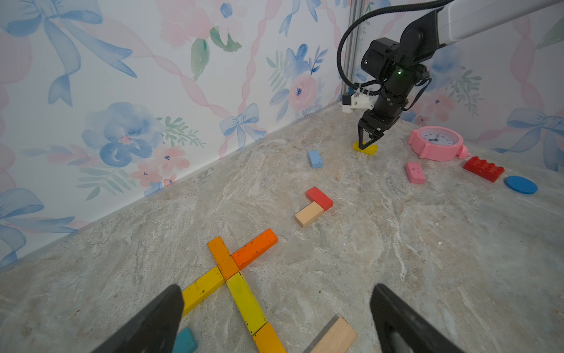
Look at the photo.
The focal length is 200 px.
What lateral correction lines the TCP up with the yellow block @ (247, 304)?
4.8 centimetres left.
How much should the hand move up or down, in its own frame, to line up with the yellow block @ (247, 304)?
21.6 centimetres down.
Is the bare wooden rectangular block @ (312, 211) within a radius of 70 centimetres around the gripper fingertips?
Yes.
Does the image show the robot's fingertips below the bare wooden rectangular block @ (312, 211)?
Yes.
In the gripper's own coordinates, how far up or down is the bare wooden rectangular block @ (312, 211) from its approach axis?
16.3 centimetres down.
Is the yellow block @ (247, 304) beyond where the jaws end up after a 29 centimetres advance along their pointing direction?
No.
